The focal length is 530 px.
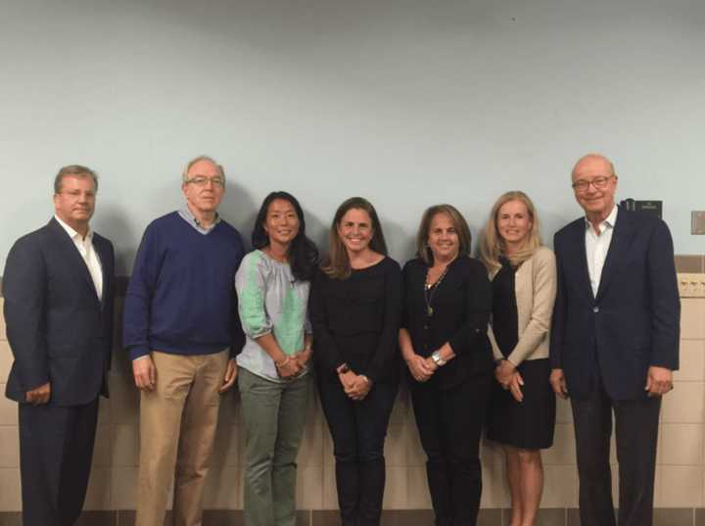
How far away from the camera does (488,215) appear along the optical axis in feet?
9.00

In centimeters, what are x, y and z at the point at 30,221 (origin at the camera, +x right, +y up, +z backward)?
(-165, 21, -270)

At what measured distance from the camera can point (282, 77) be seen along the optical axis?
2.70 metres

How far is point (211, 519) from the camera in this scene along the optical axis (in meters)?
2.72

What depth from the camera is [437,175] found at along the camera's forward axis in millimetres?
2738

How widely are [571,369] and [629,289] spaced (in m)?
0.42

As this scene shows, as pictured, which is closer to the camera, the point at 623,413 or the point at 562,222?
the point at 623,413

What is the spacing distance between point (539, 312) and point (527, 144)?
3.04 feet

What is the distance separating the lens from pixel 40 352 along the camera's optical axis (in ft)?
7.15

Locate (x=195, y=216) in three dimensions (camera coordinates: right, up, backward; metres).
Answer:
(-0.72, 0.21, -2.43)

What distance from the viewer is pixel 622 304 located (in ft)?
7.18

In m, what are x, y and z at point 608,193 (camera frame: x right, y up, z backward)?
(1.09, 0.30, -2.24)

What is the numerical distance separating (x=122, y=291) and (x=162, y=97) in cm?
101

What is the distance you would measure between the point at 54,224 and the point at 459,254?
182 cm

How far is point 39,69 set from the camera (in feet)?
8.74

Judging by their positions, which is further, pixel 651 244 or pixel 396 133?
pixel 396 133

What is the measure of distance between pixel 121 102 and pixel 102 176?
39 centimetres

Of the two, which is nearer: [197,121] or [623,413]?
[623,413]

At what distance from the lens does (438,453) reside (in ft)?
7.94

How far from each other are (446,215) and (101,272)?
1594 millimetres

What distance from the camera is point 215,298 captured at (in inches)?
93.2
